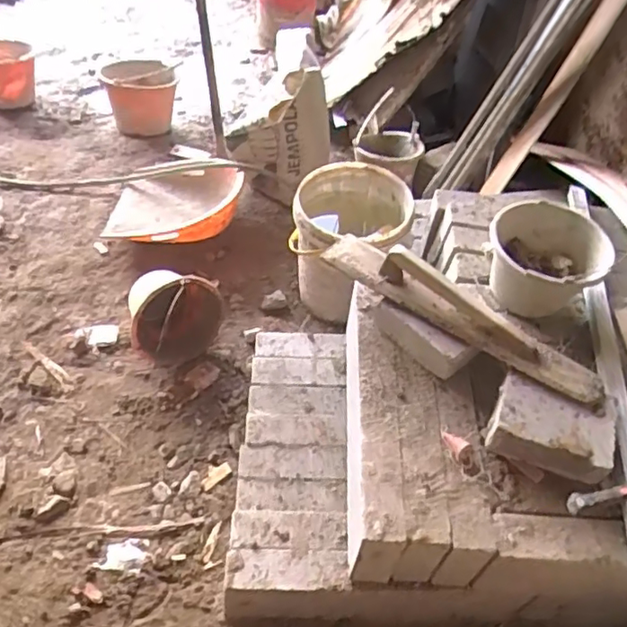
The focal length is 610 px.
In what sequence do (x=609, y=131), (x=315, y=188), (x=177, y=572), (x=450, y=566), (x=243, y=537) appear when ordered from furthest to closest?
(x=609, y=131)
(x=315, y=188)
(x=177, y=572)
(x=243, y=537)
(x=450, y=566)

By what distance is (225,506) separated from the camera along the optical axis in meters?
1.410

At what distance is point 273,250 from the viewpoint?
1.954 metres

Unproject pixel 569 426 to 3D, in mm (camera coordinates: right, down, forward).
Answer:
(446, 197, 1073)

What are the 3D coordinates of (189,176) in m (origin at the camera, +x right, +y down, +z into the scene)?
(-0.415, -0.457, 2.051)

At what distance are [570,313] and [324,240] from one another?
0.594 metres

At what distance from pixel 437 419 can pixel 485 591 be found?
1.124 ft

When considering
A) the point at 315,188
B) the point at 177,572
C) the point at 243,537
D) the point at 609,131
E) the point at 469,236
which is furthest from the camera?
the point at 609,131

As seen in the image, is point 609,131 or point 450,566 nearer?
point 450,566

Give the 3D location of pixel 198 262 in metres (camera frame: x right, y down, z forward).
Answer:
(-0.355, -0.157, 1.906)

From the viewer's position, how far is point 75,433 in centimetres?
149.1

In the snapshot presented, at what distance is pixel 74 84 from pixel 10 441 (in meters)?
1.635

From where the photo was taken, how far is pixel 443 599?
120.8cm

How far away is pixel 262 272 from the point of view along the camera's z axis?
6.291 feet

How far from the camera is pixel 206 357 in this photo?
1677 millimetres

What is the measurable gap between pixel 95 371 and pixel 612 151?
1.660 meters

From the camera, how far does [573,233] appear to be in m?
1.348

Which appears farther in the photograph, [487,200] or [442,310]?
[487,200]

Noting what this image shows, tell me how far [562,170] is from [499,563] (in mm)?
1298

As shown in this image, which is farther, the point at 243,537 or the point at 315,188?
the point at 315,188

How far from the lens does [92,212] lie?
1962 millimetres

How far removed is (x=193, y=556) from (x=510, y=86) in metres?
1.410

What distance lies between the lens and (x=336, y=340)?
1475 mm
